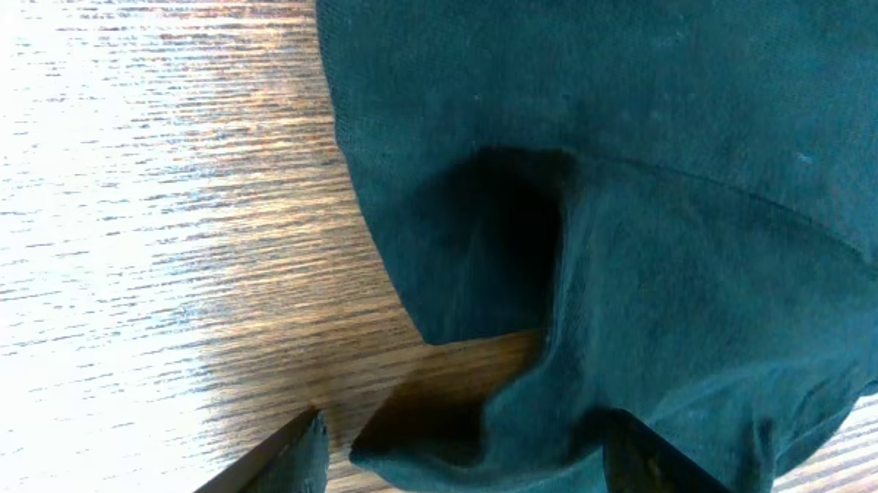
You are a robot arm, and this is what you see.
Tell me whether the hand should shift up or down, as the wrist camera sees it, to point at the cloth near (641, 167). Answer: Direction: up.
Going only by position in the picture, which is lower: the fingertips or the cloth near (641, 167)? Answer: The fingertips are lower in the picture.
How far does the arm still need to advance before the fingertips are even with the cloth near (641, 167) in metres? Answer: 0.028 m more.
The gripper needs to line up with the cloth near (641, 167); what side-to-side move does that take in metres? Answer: Just about 0.037 m right.
